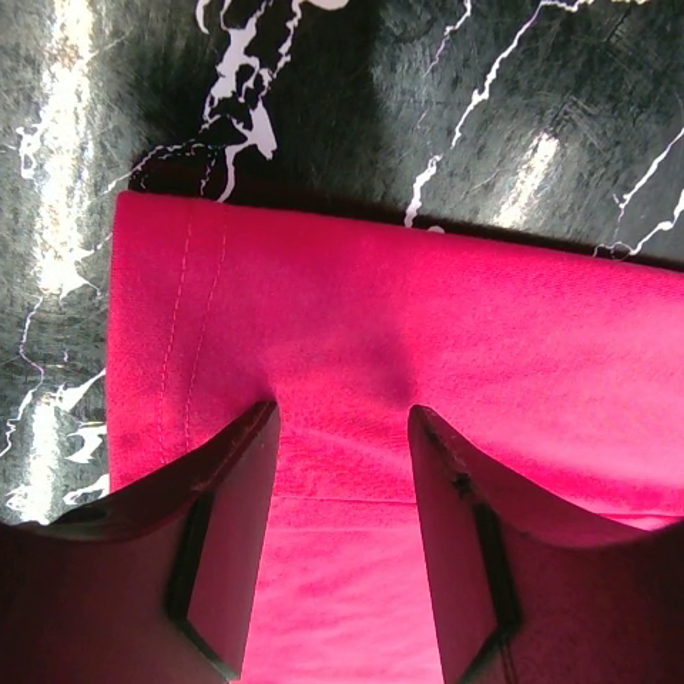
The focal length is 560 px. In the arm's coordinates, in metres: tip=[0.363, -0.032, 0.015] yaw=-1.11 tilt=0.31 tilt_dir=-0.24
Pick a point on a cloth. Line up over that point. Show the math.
Cloth: pixel (627, 385)
Going straight down, the gripper lands at: (336, 408)
Offset right in the picture: about 0.090 m
Offset up in the picture: about -0.003 m
Picture right, in the arm's axes = (cos(yaw), sin(yaw)) = (cos(-1.11), sin(-1.11)) = (0.445, -0.896)
Picture up, in the arm's axes = (-sin(yaw), cos(yaw)) = (0.896, 0.445)
Move = offset right * picture right + offset up * picture up = 0.090 * (0.445, -0.896) + (-0.003) * (0.896, 0.445) = (0.037, -0.082) m
New position = tip + move = (0.363, -0.032) + (0.037, -0.082) = (0.400, -0.114) m
Distance to move = sqrt(0.037^2 + (-0.082)^2) = 0.090 m
Lined up before the move (within 0.02 m)? 0.090 >= 0.02, so no
